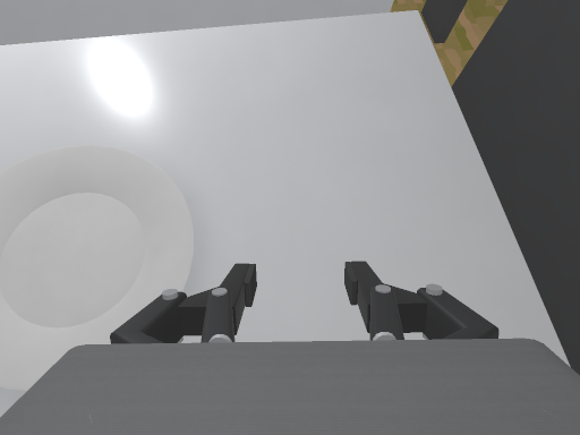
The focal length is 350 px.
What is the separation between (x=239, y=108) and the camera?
405mm

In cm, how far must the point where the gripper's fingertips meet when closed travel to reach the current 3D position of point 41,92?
42.1

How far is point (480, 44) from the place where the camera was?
570 millimetres

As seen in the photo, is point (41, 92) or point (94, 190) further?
point (41, 92)

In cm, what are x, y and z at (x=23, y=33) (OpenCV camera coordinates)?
(-38.5, -26.5, 51.1)

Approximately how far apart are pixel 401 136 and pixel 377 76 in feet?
0.290

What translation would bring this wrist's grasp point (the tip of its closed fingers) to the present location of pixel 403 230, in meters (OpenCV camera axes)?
(0.111, -0.009, 0.220)

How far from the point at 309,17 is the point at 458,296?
1.561ft

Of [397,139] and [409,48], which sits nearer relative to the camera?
[397,139]

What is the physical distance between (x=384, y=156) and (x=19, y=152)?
38.7 cm

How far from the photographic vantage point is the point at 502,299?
13.21 inches

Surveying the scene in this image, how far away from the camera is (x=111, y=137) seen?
382 mm

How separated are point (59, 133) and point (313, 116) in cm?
27.7

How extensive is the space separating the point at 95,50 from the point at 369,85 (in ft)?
1.091

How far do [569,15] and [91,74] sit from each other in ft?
1.855

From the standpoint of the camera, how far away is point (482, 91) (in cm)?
58.3

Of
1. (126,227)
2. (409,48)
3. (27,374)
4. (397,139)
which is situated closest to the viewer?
(27,374)

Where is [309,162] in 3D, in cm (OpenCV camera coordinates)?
(2.1, -5.9, 38.2)

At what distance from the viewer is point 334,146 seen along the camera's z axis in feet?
1.283

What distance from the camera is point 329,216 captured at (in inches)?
14.14

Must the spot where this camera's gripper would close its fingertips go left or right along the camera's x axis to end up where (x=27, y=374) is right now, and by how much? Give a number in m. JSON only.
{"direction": "left", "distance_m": 0.212}

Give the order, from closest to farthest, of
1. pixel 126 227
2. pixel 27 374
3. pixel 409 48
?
pixel 27 374
pixel 126 227
pixel 409 48

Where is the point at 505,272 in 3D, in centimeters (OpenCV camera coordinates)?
(21.1, 5.4, 34.6)

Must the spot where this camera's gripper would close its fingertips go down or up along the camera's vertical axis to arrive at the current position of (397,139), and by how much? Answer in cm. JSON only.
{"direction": "up", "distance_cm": 10.9}

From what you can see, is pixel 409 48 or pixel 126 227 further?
pixel 409 48

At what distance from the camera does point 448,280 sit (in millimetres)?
340

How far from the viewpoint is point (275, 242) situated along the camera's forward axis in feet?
1.136
